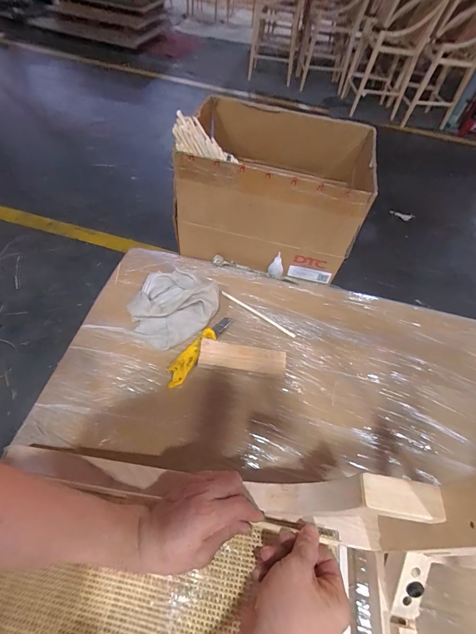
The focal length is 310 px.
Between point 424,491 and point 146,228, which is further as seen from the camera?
point 146,228

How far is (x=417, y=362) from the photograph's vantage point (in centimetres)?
62.6

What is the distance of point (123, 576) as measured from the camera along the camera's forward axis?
0.371 metres

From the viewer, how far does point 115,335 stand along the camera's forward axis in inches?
24.57

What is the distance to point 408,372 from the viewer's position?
0.613 m

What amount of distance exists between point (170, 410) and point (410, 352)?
0.498 meters

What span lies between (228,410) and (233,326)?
0.591 ft

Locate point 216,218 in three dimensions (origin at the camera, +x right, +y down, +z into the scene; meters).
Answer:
(-0.048, -0.220, 0.682)

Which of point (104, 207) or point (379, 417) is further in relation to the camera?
point (104, 207)

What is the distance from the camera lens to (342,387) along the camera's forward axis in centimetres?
58.3

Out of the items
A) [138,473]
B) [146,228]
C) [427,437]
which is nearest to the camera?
[138,473]

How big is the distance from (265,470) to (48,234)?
2045 mm

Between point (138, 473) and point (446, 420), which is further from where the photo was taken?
point (446, 420)

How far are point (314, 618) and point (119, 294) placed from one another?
24.43 inches

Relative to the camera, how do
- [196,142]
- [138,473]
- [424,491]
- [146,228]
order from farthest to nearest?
[146,228] → [196,142] → [138,473] → [424,491]

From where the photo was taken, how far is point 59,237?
192.7 centimetres

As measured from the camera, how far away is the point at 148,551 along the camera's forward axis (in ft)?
1.074

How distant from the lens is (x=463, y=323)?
0.709 meters

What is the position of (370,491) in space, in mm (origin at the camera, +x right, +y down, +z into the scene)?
(123, 162, 283)

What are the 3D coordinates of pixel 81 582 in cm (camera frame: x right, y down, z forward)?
(-19.0, 32.2, 37.1)

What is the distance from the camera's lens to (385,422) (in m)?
0.550

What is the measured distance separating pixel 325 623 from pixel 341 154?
0.862m

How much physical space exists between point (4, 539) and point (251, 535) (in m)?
0.264
